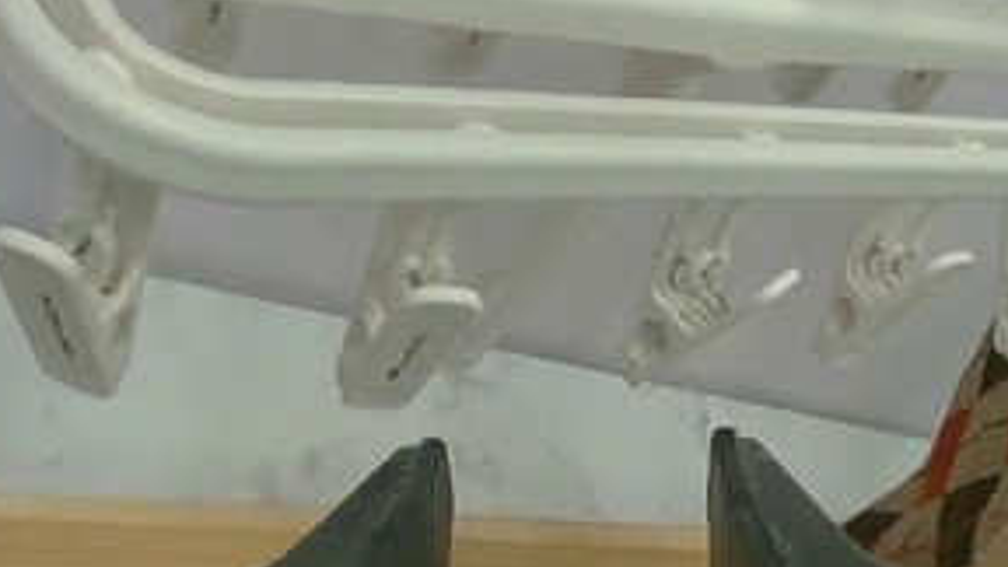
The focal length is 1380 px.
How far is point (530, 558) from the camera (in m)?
0.73
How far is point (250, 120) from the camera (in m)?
0.21
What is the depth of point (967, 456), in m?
0.50
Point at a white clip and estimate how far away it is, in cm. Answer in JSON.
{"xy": [687, 313], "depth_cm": 30.9}
